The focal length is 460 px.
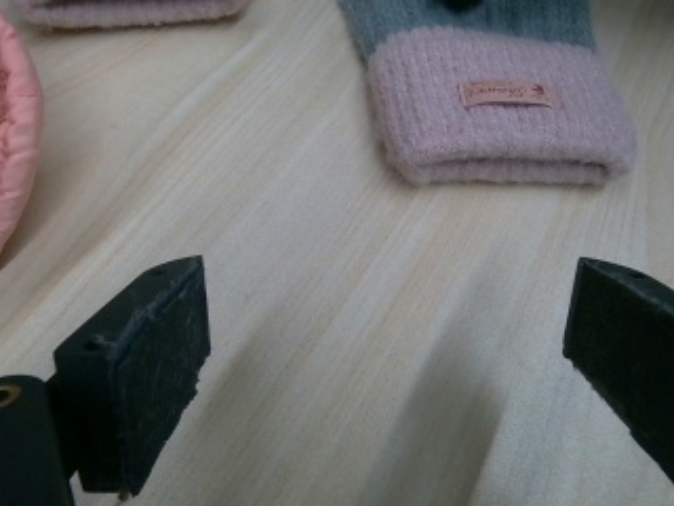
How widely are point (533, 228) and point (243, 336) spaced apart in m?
0.093

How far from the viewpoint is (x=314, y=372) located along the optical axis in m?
0.117

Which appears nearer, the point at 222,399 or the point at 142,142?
the point at 222,399

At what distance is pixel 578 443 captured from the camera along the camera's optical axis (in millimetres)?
113

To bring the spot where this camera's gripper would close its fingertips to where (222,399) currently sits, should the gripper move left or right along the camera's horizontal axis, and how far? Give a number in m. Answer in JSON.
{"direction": "left", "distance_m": 0.040}

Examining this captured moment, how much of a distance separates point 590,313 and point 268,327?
76 millimetres

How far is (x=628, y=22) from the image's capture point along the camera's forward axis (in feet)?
0.628

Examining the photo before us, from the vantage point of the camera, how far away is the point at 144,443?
0.069 meters

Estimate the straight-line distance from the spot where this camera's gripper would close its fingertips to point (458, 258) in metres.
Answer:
0.032

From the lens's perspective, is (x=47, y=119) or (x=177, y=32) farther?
(x=177, y=32)

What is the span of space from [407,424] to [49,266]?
4.06 inches

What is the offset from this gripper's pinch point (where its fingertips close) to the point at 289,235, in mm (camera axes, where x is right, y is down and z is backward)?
(-26, -13, -20)

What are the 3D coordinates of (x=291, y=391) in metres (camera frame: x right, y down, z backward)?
(-0.011, 0.034, -0.114)

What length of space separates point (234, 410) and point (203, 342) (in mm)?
29

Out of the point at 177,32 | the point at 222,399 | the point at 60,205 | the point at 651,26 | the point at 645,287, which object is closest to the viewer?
the point at 645,287

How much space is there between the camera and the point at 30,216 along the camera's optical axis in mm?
131

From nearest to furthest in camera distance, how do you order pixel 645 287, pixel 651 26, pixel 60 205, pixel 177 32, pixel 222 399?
1. pixel 645 287
2. pixel 222 399
3. pixel 60 205
4. pixel 177 32
5. pixel 651 26

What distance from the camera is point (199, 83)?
0.158m

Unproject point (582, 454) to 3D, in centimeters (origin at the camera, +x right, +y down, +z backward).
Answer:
(6.1, 5.0, -11.2)

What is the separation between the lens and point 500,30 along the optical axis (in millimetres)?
162

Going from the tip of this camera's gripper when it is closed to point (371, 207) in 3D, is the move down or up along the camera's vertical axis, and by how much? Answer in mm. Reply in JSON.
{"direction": "up", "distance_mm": 21}

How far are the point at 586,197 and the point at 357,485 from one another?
11.4 cm

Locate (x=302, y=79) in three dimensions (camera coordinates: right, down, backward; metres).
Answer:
(-0.012, -0.062, -0.162)

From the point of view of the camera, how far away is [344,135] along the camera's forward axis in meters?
0.152

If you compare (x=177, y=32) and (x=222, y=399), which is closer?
(x=222, y=399)

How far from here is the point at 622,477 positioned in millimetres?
110

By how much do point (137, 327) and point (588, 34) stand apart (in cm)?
18.6
